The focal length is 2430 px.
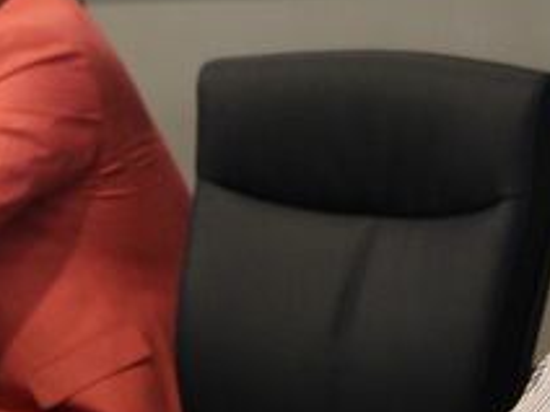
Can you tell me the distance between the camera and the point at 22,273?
348 centimetres

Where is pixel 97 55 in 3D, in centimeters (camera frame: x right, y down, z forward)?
(-26, -22, 355)

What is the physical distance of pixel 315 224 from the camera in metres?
3.07

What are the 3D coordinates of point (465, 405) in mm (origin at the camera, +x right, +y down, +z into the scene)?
(222, 232, 2835)

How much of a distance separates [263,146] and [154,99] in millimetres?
2510

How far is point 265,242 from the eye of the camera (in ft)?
10.2

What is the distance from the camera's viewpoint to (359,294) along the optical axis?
9.83ft

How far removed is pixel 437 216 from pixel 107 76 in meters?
0.79

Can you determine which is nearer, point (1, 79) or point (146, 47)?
point (1, 79)

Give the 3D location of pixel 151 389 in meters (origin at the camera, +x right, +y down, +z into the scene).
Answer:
(-0.17, 0.26, 3.41)

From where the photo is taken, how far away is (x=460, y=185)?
2882 millimetres

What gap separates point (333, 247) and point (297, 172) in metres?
0.11

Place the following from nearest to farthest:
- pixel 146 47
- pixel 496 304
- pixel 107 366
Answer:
pixel 496 304 → pixel 107 366 → pixel 146 47

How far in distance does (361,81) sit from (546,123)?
0.30 meters

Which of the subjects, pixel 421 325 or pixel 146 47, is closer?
pixel 421 325

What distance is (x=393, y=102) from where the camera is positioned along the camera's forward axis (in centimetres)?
297

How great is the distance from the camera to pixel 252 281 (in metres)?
3.10

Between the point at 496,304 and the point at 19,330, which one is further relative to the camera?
the point at 19,330

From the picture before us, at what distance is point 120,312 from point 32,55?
1.29ft

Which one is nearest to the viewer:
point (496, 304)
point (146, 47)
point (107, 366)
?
point (496, 304)

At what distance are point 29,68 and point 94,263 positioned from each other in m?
0.29

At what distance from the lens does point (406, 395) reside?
291cm

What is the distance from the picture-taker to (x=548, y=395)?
2.19 meters
